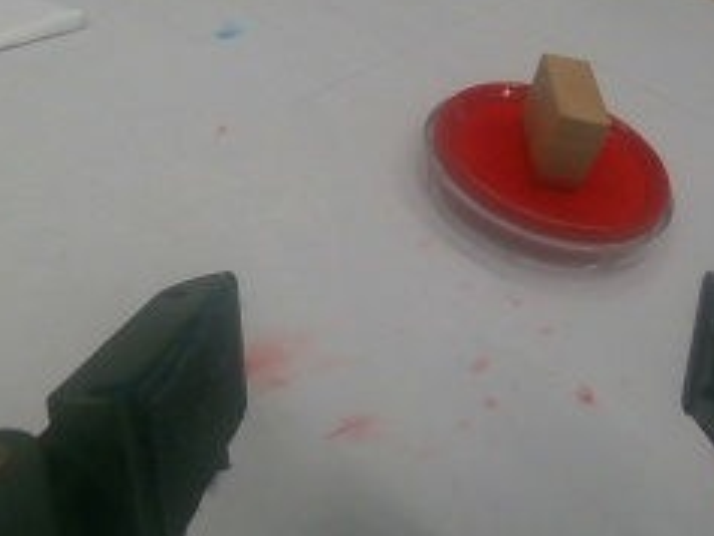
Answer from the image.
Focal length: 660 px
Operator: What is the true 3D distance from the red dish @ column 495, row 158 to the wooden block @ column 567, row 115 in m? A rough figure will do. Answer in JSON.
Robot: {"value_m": 0.03}
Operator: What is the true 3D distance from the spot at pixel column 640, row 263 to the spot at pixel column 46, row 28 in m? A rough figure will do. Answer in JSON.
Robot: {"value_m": 0.21}
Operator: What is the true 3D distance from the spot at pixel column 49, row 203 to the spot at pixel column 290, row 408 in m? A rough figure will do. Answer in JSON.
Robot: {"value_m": 0.08}
